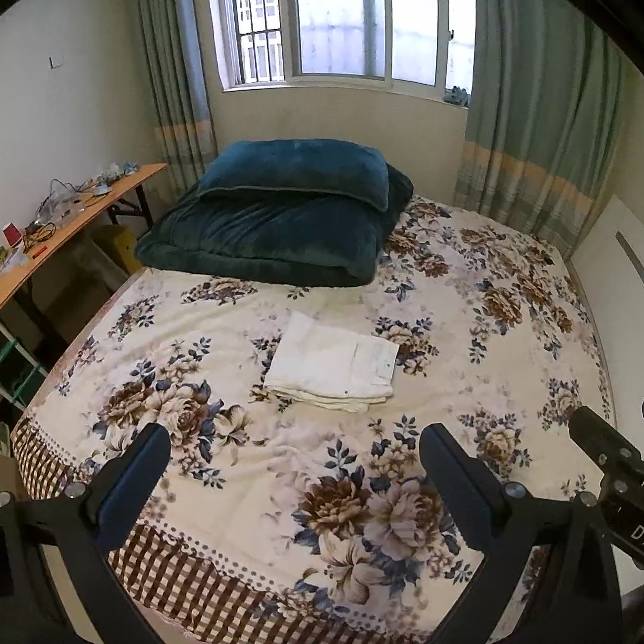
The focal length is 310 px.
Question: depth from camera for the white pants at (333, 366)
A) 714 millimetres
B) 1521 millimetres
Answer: A

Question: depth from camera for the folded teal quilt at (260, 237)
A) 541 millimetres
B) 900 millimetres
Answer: B

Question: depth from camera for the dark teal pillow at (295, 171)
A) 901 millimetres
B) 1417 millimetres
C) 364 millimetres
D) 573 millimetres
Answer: A

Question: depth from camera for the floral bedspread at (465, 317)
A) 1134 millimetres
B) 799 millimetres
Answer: B

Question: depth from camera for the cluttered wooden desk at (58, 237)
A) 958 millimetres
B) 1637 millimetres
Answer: A

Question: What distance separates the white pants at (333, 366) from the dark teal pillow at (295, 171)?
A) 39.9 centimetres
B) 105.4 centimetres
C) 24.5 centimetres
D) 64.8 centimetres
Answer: D

